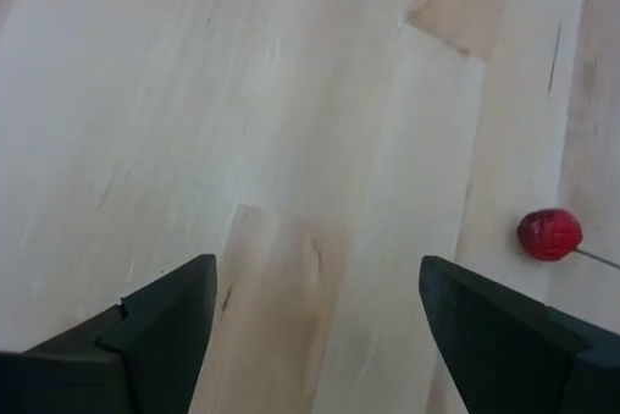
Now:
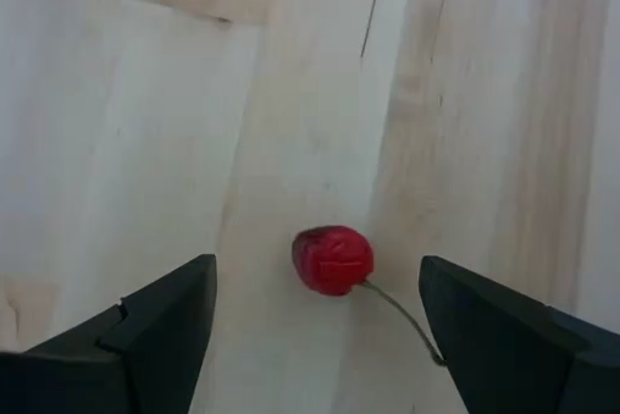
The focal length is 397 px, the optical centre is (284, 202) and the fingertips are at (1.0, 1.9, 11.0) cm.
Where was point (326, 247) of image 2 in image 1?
[558, 223]
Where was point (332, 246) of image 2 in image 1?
[561, 222]
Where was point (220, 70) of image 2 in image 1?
[462, 88]
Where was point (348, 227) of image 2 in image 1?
[565, 210]
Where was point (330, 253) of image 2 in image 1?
[561, 227]
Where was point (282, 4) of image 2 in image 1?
[500, 46]
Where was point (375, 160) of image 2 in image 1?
[558, 168]
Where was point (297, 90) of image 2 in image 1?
[509, 111]
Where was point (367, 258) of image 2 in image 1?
[580, 232]
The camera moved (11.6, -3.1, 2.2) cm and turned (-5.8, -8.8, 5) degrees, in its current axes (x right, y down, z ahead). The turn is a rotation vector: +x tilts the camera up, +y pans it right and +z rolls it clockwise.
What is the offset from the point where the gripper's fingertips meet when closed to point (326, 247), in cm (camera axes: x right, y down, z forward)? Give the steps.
Same point in image 1: (558, 223)
Lens distortion: small
With the camera's turn undone = (558, 223) rotated by (5.8, 8.8, -5) degrees = (660, 153)
Disparity in x = 660 - 326 = 334 px
Pixels from centre = 660 - 284 = 376 px
Depth = (focal length * move right - pixels from centre * move ahead) / disparity = (397 * 11.6 - 376 * 2.2) / 334 = (4605.2 - 827.2) / 334 = 3778 / 334 = 11.3 cm
Right of the camera = (x - centre x) * depth / focal length = (326 - 284) * 11.3 / 397 = 1.2 cm
Down from the camera = (y - centre y) * depth / focal length = (247 - 202) * 11.3 / 397 = 1.3 cm
From the fingertips = (right, down, depth) - fingertips = (1.2, 1.3, 11.3) - (1.0, 1.9, 11.0) = (0.2, -0.6, 0.3) cm
Would the fingertips close on that exact spot? maybe
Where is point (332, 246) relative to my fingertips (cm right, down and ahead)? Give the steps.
Same point in image 1: (561, 222)
Lens distortion: small
With the camera's turn undone = (561, 222) rotated by (5.8, 8.8, -5) degrees = (664, 151)
Disparity in x = 664 - 332 = 332 px
Pixels from centre = 664 - 284 = 380 px
Depth = (focal length * move right - pixels from centre * move ahead) / disparity = (397 * 11.6 - 380 * 2.2) / 332 = (4605.2 - 836) / 332 = 3769.2 / 332 = 11.4 cm
Right of the camera = (x - centre x) * depth / focal length = (332 - 284) * 11.4 / 397 = 1.4 cm
Down from the camera = (y - centre y) * depth / focal length = (246 - 202) * 11.4 / 397 = 1.3 cm
From the fingertips = (right, down, depth) - fingertips = (1.4, 1.3, 11.4) - (1.0, 1.9, 11.0) = (0.4, -0.6, 0.4) cm
Would the fingertips close on that exact spot? maybe
